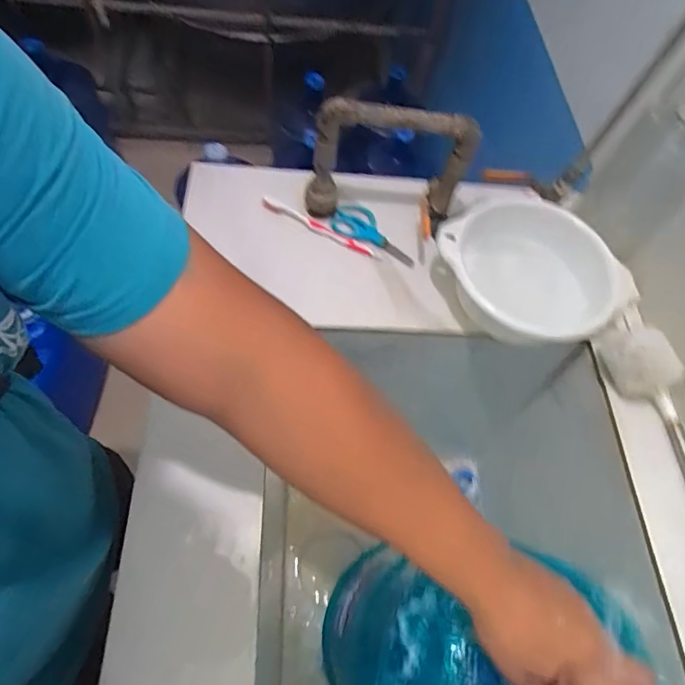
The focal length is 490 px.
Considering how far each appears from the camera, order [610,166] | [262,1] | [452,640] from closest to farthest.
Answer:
[452,640] → [610,166] → [262,1]

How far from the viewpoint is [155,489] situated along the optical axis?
489mm

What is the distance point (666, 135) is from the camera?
55.7 cm

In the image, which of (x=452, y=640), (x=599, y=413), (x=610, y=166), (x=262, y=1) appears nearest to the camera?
(x=452, y=640)

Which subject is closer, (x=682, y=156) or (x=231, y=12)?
(x=682, y=156)

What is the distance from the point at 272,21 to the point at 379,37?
35.0 cm

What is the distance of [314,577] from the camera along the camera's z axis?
85.6 centimetres

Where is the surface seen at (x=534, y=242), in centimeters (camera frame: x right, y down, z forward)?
(25.2, -13.1, 64.2)

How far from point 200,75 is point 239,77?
0.481 ft

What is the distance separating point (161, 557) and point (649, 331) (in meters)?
0.60

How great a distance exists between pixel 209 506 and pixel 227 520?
0.02 metres

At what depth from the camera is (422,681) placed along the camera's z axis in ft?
1.32

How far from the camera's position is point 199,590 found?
456 millimetres

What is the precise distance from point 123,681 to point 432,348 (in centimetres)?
55.6

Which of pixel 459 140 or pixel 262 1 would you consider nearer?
pixel 459 140

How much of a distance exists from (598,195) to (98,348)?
0.67 m

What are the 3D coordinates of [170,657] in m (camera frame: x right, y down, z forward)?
(-0.150, 0.274, 0.427)

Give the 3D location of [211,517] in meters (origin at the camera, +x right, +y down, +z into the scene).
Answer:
(-0.130, 0.173, 0.485)

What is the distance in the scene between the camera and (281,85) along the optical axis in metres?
1.65

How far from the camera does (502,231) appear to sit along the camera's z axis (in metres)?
0.66

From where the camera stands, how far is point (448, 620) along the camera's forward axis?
0.42 meters

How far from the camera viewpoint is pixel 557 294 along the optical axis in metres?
0.59

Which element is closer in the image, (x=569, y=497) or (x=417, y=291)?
(x=417, y=291)
